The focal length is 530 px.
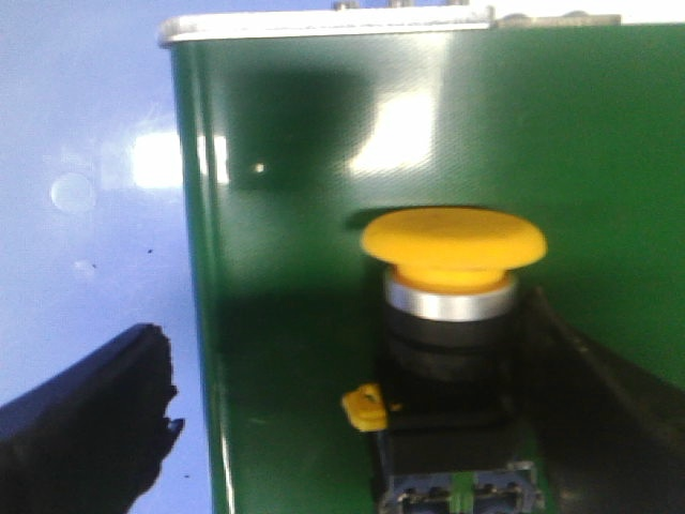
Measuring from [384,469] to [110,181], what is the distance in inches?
5.52

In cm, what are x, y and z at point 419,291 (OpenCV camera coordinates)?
(1.7, 1.3, 12.0)

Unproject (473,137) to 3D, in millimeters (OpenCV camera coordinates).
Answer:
(32, -24, 128)

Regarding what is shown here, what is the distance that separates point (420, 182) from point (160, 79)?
111 mm

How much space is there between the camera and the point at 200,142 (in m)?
0.13

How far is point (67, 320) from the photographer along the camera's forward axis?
20.4cm

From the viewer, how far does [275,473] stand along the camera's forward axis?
0.14 m

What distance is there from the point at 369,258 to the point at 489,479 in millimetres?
59

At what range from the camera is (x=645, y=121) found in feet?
0.42

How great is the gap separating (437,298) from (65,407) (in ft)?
0.24

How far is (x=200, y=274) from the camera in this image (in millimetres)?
135

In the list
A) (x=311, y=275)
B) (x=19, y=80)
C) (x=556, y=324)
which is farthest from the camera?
(x=19, y=80)

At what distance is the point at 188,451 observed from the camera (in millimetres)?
215

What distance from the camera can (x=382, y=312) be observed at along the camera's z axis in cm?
13.4

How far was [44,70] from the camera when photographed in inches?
7.39

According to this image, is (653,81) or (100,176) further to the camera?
(100,176)

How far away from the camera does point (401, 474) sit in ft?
0.39

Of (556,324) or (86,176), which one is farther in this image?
(86,176)

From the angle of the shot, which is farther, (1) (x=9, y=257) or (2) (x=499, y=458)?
(1) (x=9, y=257)

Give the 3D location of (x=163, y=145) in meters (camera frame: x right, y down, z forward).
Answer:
(-0.065, -0.033, 0.192)

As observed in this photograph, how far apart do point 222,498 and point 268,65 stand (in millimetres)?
117

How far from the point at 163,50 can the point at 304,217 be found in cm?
9.9

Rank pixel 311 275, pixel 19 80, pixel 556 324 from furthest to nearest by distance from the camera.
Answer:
pixel 19 80
pixel 311 275
pixel 556 324
